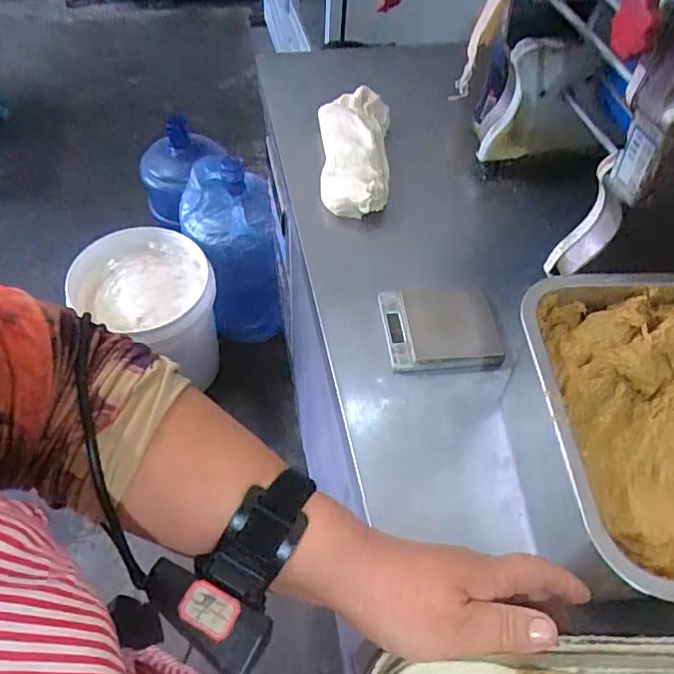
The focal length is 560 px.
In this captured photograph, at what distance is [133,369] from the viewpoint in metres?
0.309

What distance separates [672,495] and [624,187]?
0.937 ft

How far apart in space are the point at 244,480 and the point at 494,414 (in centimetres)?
36.4

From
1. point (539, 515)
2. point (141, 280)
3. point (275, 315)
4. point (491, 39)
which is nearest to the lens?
point (539, 515)

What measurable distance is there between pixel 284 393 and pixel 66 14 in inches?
68.43

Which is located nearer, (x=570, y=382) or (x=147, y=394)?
(x=147, y=394)

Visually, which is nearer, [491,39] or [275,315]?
[491,39]

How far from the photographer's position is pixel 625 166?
521 mm

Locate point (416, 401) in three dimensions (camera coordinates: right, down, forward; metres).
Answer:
(0.086, 0.070, 0.602)

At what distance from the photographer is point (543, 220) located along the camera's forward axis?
868 millimetres

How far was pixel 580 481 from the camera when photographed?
39.7cm

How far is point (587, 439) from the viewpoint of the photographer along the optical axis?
18.37 inches

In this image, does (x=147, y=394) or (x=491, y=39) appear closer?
(x=147, y=394)

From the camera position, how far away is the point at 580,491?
395 millimetres

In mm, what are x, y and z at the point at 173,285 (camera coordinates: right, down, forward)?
(-377, -119, 1288)

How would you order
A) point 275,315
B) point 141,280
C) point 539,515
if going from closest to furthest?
point 539,515 → point 141,280 → point 275,315

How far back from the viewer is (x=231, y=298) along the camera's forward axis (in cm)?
146.2

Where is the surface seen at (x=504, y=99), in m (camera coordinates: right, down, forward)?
(0.234, -0.333, 0.780)

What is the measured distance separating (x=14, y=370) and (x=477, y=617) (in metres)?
0.256

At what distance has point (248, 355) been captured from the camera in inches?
62.75

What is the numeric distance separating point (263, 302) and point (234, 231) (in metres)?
0.238

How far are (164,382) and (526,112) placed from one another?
667mm

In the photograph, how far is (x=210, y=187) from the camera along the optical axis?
1346mm
